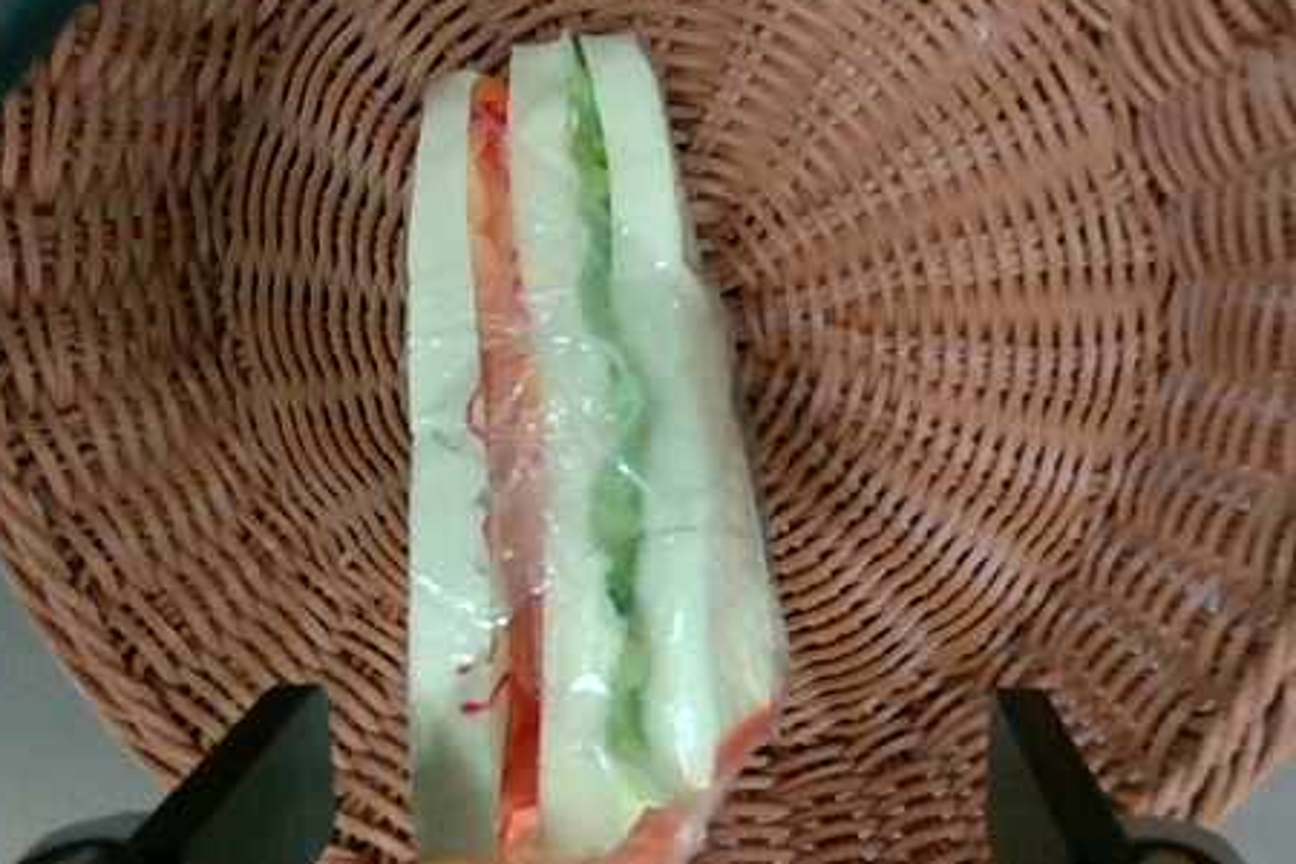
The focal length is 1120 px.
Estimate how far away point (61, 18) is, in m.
0.20
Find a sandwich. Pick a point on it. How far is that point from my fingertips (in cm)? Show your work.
Where the fingertips would meet: at (668, 704), depth: about 16.3 cm
Sandwich: at (574, 502), depth: about 17.0 cm
Forward = object depth - fingertip depth = 17.0 - 16.3 = 0.7 cm
Right of the fingertips: about -1.5 cm
Down from the fingertips: about -2.9 cm
Total distance = sqrt(forward^2 + right^2 + down^2) = sqrt(0.7^2 + (-1.5)^2 + (-2.9)^2) = 3.3 cm
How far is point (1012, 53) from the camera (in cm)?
22.8
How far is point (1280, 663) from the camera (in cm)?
20.2
